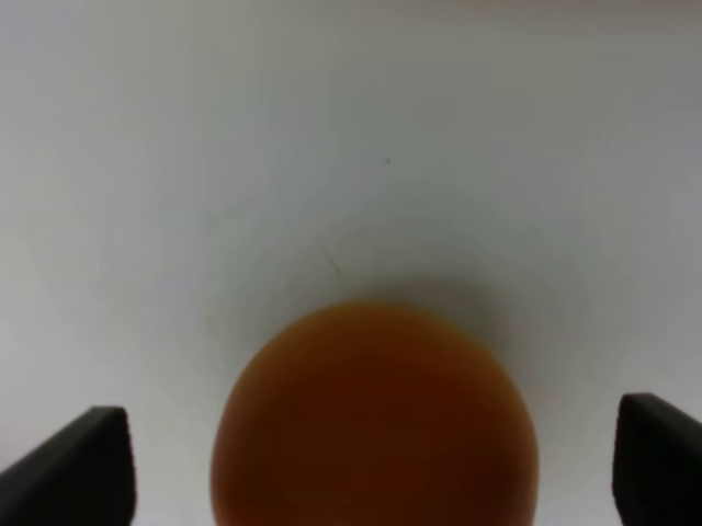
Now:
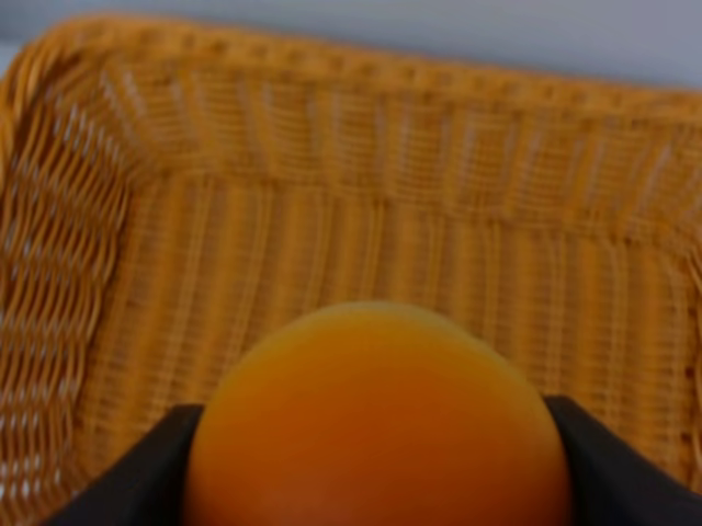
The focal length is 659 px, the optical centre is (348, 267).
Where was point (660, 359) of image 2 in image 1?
out of view
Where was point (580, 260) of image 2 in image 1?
out of view
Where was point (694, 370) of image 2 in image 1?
out of view
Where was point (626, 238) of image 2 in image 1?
out of view
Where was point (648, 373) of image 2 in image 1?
out of view
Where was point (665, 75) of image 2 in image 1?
out of view
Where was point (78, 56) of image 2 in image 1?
out of view
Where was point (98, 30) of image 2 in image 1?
out of view
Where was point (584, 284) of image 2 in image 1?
out of view
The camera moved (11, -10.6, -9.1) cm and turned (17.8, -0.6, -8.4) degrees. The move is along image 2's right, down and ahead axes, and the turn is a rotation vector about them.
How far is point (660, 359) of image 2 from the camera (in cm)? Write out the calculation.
Same point in image 1: out of view, so can't triangulate
Depth by eye ≈ 27.2 cm
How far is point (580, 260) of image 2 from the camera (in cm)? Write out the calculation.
Same point in image 1: out of view, so can't triangulate
Depth by eye ≈ 28.2 cm
